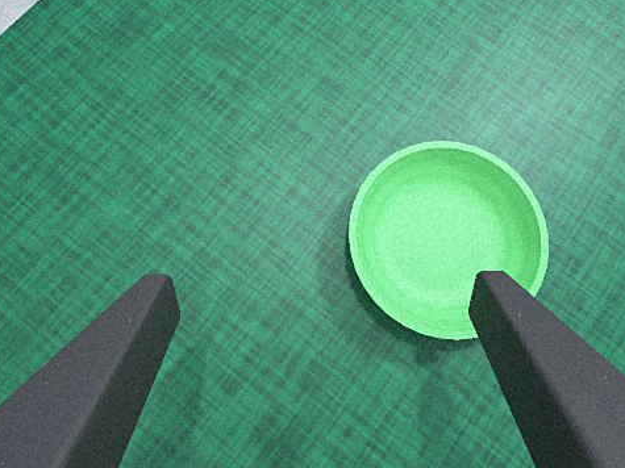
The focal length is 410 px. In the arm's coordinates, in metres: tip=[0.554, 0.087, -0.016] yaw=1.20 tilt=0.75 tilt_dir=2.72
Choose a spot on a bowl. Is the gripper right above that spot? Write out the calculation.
Bowl: pixel (444, 233)
Going straight down, the gripper lands at: (316, 301)
Gap right in the picture ≈ 0.055 m
Gap up in the picture ≈ 0.029 m
Picture right, in the arm's axes = (cos(yaw), sin(yaw)) = (cos(1.20), sin(1.20)) = (0.362, 0.932)
Picture up, in the arm's axes = (-sin(yaw), cos(yaw)) = (-0.932, 0.362)
Move = gap right × picture right + gap up × picture up = 0.055 × (0.362, 0.932) + 0.029 × (-0.932, 0.362) = (-0.007, 0.062) m
New position = tip + move = (0.554, 0.087) + (-0.007, 0.062) = (0.547, 0.149) m
Length of the move = √((-0.007)² + 0.062²) = 0.062 m
Lined up (within 0.02 m)? 0.062 ≥ 0.02, so no
